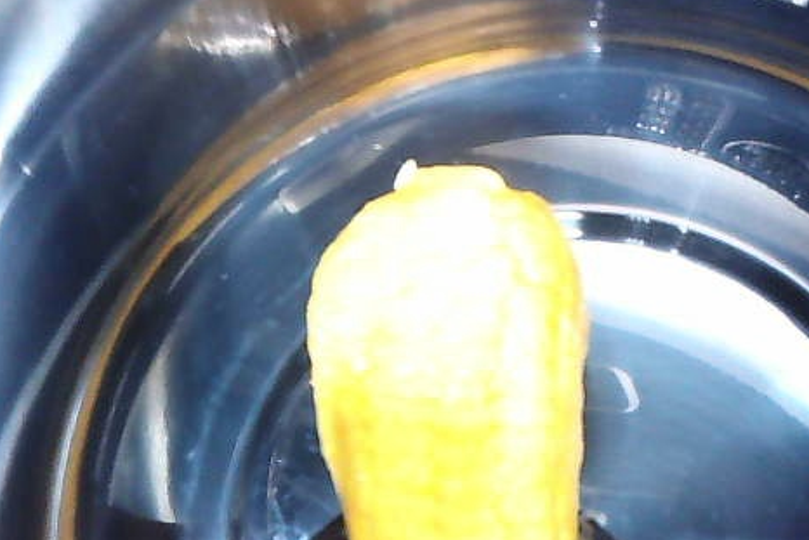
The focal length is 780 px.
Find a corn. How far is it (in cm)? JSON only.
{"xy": [452, 488], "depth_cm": 9.7}
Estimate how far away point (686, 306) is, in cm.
17.0
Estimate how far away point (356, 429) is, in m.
0.099
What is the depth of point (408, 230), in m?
0.100
